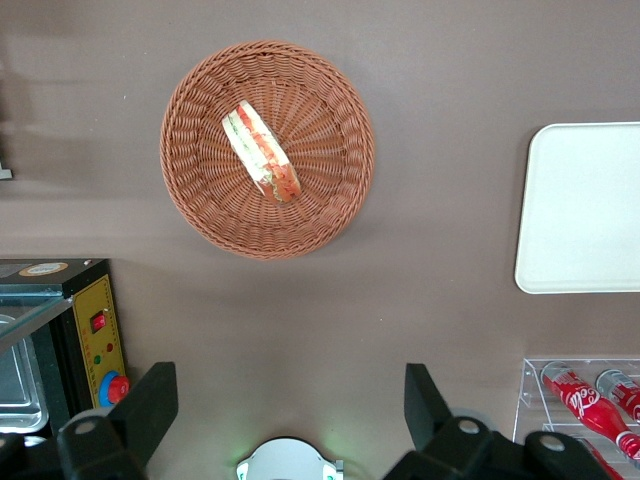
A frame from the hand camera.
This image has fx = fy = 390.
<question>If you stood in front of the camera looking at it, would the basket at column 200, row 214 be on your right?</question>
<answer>yes</answer>
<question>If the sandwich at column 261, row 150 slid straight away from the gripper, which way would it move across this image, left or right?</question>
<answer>left</answer>
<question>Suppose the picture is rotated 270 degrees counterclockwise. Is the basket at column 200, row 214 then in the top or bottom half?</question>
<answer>top</answer>
